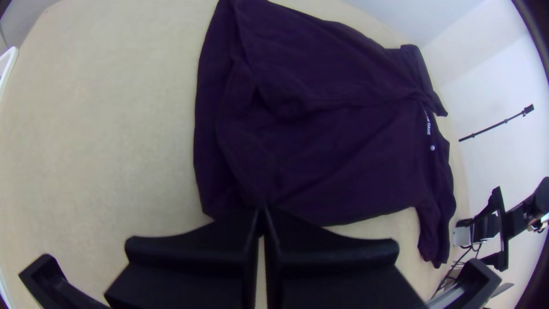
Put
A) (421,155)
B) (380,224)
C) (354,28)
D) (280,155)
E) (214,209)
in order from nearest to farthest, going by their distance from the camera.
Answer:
1. (214,209)
2. (280,155)
3. (380,224)
4. (421,155)
5. (354,28)

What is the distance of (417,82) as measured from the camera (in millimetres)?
310

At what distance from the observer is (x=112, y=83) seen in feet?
0.48

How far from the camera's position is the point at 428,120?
28.4 cm

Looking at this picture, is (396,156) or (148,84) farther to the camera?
(396,156)

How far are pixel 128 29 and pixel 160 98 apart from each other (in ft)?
0.41

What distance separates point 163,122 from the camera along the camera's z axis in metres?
0.16

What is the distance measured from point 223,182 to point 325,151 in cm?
10.5

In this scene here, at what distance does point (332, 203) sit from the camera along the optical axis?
0.18 metres

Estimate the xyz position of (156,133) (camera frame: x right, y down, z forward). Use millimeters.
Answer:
(-89, -22, 152)

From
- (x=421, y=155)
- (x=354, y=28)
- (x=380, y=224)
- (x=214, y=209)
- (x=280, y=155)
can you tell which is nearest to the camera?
(x=214, y=209)

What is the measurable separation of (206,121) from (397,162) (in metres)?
0.24

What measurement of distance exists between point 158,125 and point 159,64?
0.07 metres

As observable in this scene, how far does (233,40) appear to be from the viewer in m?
0.19

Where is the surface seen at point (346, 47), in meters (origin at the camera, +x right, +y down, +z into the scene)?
(0.126, -0.162, 0.237)

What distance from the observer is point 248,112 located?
17.7 centimetres

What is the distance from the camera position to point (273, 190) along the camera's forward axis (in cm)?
16.3

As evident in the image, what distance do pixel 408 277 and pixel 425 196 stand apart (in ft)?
0.45

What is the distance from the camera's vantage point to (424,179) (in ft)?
0.79

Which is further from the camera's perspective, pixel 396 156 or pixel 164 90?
pixel 396 156

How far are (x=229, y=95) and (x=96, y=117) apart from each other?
131 mm

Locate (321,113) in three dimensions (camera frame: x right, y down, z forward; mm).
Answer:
(65, -48, 202)
